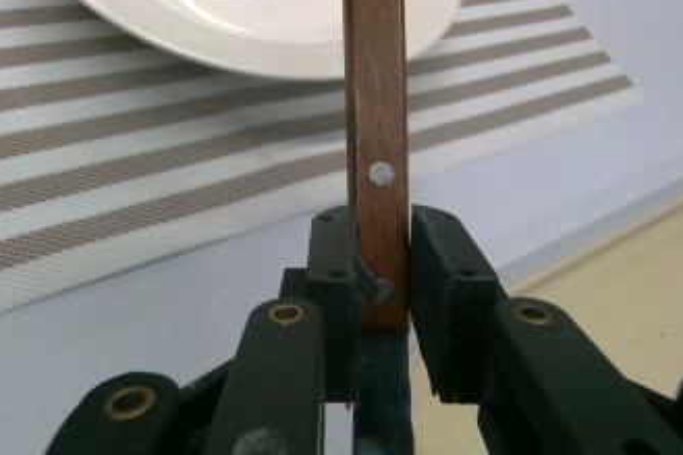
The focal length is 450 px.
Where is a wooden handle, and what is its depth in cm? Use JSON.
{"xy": [376, 111], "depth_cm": 10.3}
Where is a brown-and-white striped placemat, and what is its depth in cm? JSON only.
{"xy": [96, 154], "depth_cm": 18.1}
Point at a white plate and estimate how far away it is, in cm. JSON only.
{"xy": [214, 36], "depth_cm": 18.8}
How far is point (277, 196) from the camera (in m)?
0.19
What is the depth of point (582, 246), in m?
0.23
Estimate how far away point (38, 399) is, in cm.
14.0
